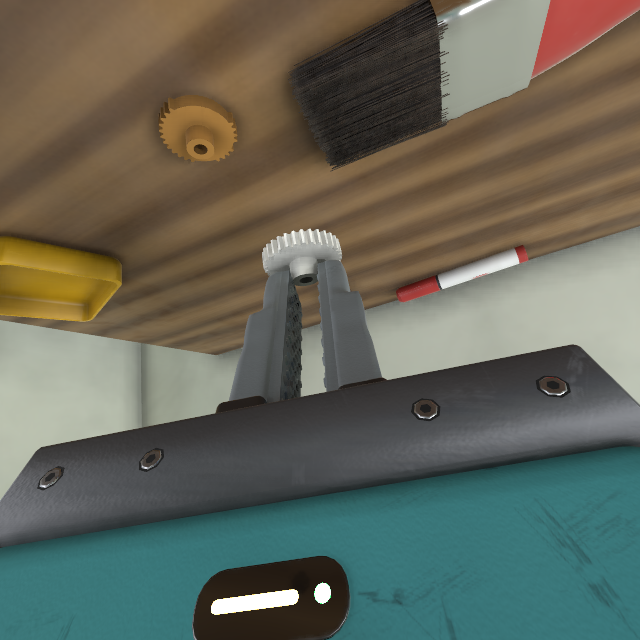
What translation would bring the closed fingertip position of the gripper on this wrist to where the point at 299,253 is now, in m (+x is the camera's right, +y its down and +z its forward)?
(-0.004, -0.012, -0.012)

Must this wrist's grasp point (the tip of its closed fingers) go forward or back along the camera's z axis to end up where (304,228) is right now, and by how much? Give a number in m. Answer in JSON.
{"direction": "forward", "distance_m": 0.104}

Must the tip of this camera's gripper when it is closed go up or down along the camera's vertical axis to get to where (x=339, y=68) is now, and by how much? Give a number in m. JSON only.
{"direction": "up", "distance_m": 0.081}

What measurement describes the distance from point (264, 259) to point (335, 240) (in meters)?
0.03

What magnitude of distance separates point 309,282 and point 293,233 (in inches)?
0.94

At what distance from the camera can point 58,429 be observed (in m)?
0.49

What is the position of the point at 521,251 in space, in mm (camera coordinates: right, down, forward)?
(200, -68, 344)

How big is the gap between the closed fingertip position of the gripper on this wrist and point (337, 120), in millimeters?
74

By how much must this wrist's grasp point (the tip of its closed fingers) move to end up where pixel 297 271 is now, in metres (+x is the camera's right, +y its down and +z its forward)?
(-0.005, -0.005, -0.010)

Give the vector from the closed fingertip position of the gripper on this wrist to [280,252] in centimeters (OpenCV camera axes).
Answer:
(-1.1, -1.2, -1.5)

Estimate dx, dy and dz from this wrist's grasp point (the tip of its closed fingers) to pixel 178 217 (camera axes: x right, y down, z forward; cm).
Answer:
(-8.5, -5.0, 6.8)

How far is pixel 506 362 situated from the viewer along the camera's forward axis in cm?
6.3

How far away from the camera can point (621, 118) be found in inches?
7.97

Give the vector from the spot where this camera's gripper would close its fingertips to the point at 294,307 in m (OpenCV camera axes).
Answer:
(-0.005, 0.010, -0.016)

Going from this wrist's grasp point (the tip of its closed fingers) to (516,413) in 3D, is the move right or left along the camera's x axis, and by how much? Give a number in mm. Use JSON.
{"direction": "right", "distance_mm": 36}

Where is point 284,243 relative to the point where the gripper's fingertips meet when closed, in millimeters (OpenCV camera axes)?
(-9, -15, -16)

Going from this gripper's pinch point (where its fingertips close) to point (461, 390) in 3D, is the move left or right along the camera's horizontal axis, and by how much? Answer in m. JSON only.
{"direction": "right", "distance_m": 0.029}

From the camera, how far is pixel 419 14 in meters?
0.13

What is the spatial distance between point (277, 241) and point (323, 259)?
0.02m

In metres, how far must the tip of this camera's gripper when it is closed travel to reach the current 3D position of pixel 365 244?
0.16
